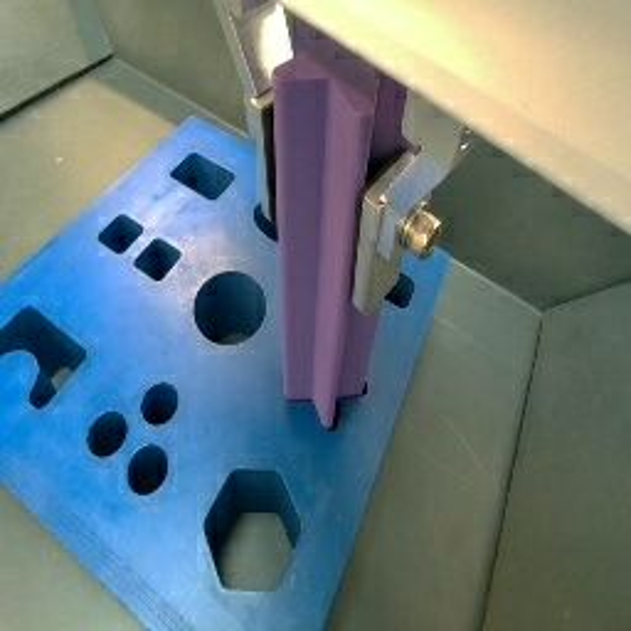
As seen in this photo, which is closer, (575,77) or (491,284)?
(575,77)

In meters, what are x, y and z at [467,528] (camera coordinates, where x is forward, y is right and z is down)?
(0.229, 0.095, 0.096)

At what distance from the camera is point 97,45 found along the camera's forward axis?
439 millimetres

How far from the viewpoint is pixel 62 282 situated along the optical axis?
22.8cm

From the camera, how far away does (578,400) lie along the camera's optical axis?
0.239 meters

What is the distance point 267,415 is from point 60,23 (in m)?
0.435

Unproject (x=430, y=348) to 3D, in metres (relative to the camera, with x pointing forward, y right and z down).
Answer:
(0.290, 0.092, 0.019)

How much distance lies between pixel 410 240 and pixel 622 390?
198 mm

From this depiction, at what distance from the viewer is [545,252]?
0.295m

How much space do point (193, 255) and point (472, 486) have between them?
0.209m

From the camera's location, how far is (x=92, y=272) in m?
0.233

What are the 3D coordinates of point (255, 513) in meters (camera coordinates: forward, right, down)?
(0.221, -0.031, 0.086)

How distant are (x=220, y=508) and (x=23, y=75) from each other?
413mm

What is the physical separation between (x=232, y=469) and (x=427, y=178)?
0.434 feet

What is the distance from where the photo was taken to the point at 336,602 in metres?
0.206

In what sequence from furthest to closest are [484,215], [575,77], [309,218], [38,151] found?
[38,151]
[484,215]
[309,218]
[575,77]

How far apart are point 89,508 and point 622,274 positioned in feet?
1.149

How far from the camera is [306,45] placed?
0.113m

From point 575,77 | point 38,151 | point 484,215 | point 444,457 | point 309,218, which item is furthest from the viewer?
point 38,151

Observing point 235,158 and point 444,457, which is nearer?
point 444,457

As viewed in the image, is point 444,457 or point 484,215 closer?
point 444,457

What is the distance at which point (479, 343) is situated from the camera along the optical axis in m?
0.295

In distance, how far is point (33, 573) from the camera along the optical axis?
0.201 m
